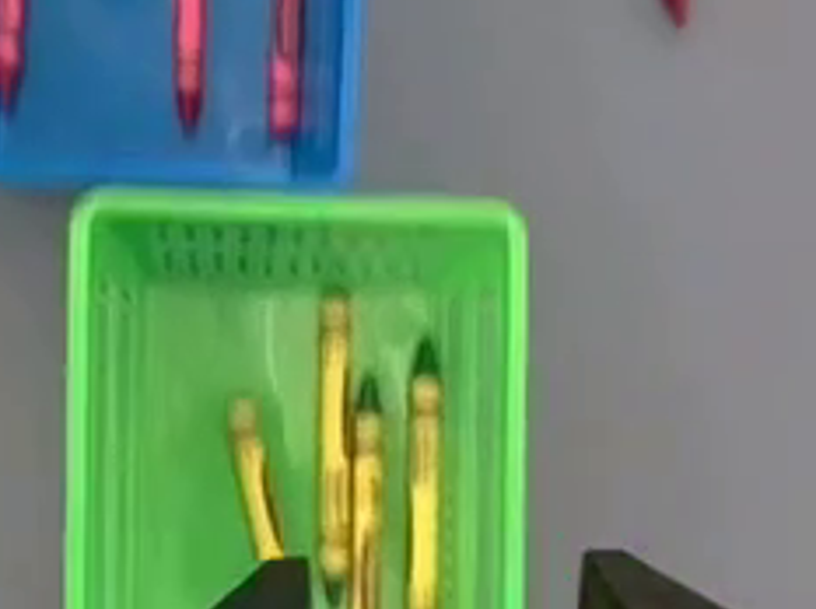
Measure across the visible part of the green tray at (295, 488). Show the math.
Real size ~ 11.2 cm
Edges: (67, 502), (526, 509)
Apparent size = sqrt((526 - 67)**2 + (509 - 502)**2) = 459 px
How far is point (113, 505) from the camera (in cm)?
30.5
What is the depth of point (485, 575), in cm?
29.7
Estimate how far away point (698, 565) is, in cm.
34.6
